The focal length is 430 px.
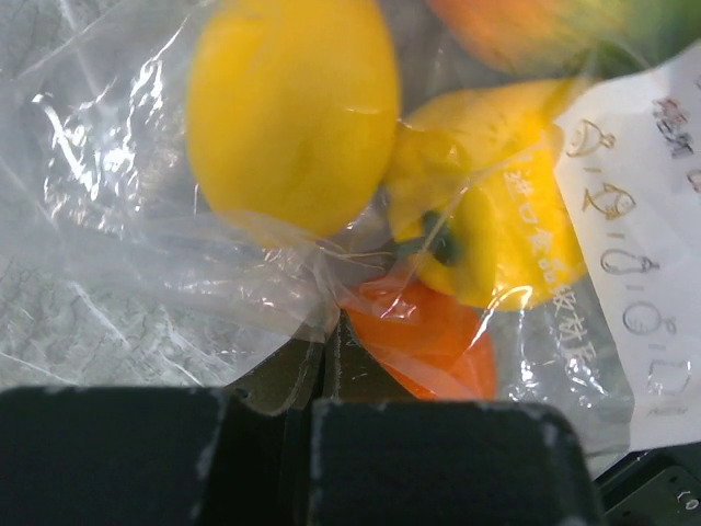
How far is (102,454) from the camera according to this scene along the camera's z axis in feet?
0.100

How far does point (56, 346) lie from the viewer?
0.642 ft

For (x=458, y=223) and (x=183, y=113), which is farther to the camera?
(x=183, y=113)

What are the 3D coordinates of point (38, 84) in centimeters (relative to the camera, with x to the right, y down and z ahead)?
(-11.2, -6.5, 15.3)

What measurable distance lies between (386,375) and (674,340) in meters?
0.103

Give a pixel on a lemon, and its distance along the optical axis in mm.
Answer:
(290, 109), 140 mm

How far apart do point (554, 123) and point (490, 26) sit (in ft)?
0.158

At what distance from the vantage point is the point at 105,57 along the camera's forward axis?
0.153 meters

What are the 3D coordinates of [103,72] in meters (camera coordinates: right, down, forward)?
(-0.090, -0.070, 0.155)

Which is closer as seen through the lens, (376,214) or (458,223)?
(458,223)

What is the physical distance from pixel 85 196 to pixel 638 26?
0.214m

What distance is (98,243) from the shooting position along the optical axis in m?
0.179

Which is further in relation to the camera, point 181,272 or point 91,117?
point 181,272

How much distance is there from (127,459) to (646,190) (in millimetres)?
135

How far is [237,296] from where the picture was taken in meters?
0.198

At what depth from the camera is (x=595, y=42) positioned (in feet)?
0.480

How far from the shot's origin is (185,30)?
15.3 centimetres

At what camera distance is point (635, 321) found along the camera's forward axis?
13.2cm
